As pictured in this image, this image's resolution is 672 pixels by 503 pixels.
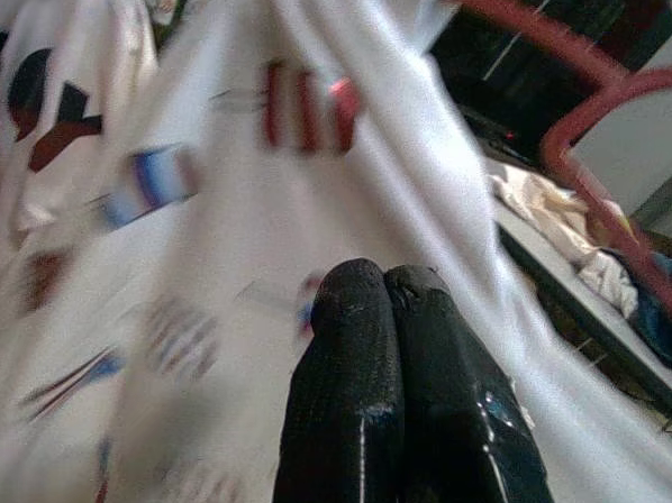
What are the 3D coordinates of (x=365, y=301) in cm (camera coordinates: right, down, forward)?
(0.5, 0.8, 7.4)

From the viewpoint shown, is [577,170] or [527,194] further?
[527,194]

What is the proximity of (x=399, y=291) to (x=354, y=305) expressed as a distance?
0.012 m

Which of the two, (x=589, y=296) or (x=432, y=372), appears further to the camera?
(x=589, y=296)

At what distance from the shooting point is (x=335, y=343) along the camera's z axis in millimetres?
67

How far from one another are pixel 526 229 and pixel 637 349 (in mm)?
233

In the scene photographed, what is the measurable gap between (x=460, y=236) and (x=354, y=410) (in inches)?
3.30

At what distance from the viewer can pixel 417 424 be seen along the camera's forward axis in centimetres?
6.1

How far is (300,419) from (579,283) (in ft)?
2.296

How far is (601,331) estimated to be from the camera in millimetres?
594

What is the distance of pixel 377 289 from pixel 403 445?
25mm

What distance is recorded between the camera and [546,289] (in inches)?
25.75

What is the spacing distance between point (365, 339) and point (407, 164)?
79 millimetres

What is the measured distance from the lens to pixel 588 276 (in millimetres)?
672

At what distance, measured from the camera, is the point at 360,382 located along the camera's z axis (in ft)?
0.198

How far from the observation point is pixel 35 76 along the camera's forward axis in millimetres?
385

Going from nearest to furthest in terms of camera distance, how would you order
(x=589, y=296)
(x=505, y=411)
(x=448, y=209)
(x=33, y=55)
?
(x=505, y=411) < (x=448, y=209) < (x=33, y=55) < (x=589, y=296)

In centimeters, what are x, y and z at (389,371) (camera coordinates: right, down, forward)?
(0.7, 1.7, 6.4)

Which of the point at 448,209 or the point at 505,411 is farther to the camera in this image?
the point at 448,209

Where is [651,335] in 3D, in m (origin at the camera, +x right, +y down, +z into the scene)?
(0.426, 0.113, 0.605)

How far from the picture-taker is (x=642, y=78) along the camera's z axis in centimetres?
13.4

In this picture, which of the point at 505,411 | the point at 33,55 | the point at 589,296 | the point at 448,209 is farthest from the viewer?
the point at 589,296

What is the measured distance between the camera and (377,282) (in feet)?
0.258
